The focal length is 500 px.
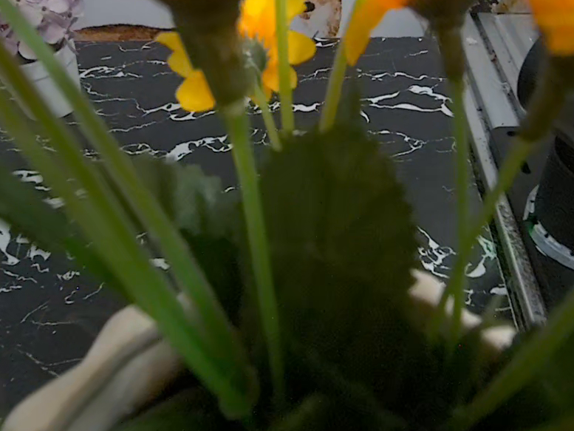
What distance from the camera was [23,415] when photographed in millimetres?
80

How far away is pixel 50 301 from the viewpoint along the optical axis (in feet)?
1.059

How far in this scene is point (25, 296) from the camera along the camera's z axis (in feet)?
1.071

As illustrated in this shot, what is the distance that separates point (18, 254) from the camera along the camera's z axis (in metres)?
0.349

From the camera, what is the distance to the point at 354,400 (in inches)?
3.03
